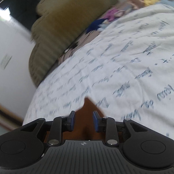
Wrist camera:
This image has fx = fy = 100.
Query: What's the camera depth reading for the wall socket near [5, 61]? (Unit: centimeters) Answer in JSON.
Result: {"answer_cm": 85.0}
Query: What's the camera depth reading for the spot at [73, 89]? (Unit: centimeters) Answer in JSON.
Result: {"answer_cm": 34.0}
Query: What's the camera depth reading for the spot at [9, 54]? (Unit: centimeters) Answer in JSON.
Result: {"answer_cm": 85.6}
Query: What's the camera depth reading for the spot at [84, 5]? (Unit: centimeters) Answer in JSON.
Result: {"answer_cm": 109.2}
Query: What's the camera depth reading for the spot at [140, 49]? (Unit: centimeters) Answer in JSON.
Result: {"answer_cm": 22.0}
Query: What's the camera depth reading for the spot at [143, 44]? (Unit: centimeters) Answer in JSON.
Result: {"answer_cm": 22.0}
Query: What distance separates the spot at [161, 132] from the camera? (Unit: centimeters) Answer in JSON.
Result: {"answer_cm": 10.1}
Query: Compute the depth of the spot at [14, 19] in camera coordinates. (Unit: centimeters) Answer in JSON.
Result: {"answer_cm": 78.9}
